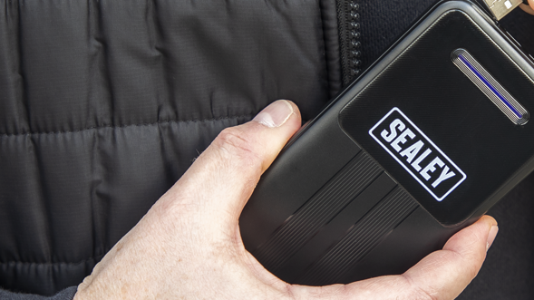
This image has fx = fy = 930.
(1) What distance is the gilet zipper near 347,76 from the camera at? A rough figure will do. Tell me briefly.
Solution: The z-distance from the camera to the gilet zipper near 347,76 is 39 centimeters.
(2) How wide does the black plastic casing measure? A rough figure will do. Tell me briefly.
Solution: The estimated width of the black plastic casing is 7 centimeters.
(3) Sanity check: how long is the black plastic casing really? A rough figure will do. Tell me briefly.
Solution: The object referred to as the black plastic casing is roughly 14 centimeters long.
